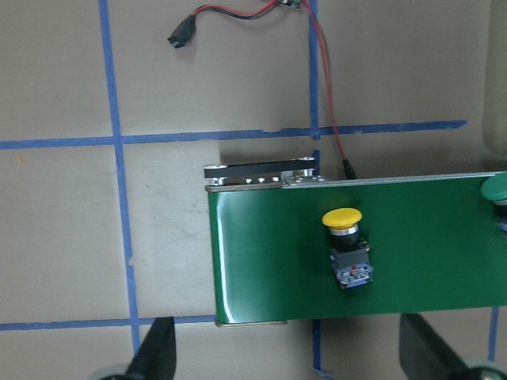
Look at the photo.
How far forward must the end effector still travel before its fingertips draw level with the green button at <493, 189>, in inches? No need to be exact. Estimated 9 in.
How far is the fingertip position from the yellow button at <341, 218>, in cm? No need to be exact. It's 23 cm.
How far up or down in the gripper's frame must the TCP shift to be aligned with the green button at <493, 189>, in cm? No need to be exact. The up/down move of the end effector in its own frame that lines it up with the green button at <493, 189> is 3 cm up.
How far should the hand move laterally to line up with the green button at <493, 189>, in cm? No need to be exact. For the green button at <493, 189>: 24 cm to the right.
